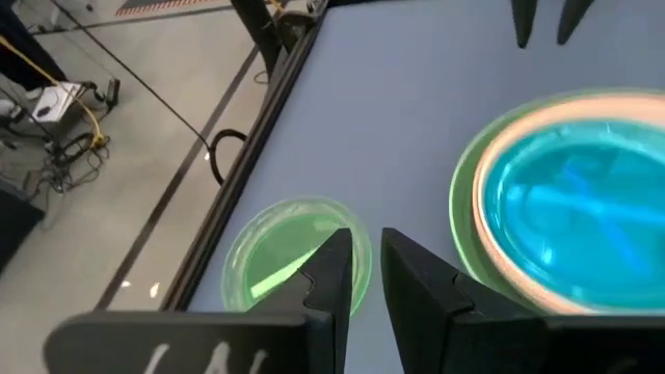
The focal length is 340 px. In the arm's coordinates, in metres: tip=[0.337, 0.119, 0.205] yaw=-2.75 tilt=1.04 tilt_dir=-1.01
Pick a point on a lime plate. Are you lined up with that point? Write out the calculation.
Lime plate: at (281, 255)
Where the gripper would land if lowered straight down: (420, 370)
Gap right in the image: about -0.130 m
Gap up in the image: about 0.118 m
Image right, in the arm's axes = (cos(yaw), sin(yaw)) = (cos(-2.75), sin(-2.75)) = (-0.924, -0.382)
Image up, in the arm's axes = (-sin(yaw), cos(yaw)) = (0.382, -0.924)
Move = gap right * image right + gap up * image up = -0.130 * (-0.924, -0.382) + 0.118 * (0.382, -0.924) = (0.165, -0.059) m
Target = tip + move = (0.337, 0.119) + (0.165, -0.059) = (0.502, 0.060) m
Distance to move = sqrt(0.165^2 + (-0.059)^2) = 0.175 m
Lined up (within 0.02 m)? 0.175 >= 0.02, so no
